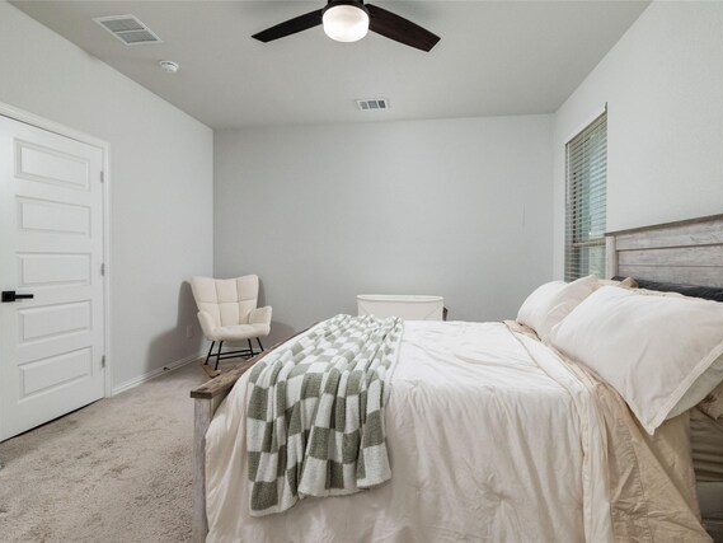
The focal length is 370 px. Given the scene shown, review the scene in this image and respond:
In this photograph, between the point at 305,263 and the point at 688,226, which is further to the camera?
the point at 305,263

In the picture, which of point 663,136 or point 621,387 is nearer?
point 621,387

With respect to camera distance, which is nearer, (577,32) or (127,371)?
(577,32)

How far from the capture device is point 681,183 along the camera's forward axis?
188 centimetres

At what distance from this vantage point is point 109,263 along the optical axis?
3.07 metres

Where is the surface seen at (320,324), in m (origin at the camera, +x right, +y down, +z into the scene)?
(-0.25, 0.34, 2.33)

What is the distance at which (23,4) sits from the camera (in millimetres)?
2349

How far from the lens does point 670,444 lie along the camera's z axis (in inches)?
43.8

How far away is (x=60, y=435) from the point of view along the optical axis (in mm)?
2424

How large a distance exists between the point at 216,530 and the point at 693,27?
3.08m

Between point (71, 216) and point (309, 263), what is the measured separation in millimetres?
2216

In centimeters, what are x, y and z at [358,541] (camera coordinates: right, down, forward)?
(-1, 95, 130)

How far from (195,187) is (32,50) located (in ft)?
5.89

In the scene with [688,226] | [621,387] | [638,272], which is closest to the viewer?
[621,387]

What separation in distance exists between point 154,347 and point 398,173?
3.07 metres

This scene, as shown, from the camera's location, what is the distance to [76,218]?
2803mm

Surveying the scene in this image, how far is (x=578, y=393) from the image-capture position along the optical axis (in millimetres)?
1211

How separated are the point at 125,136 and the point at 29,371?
1.97 metres

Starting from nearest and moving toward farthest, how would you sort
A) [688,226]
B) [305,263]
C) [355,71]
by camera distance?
[688,226]
[355,71]
[305,263]

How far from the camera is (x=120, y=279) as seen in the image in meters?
3.20

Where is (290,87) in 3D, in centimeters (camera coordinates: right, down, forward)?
(-63, -166, 335)

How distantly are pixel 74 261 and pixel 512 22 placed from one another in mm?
3479

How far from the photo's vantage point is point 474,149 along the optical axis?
3.98 metres
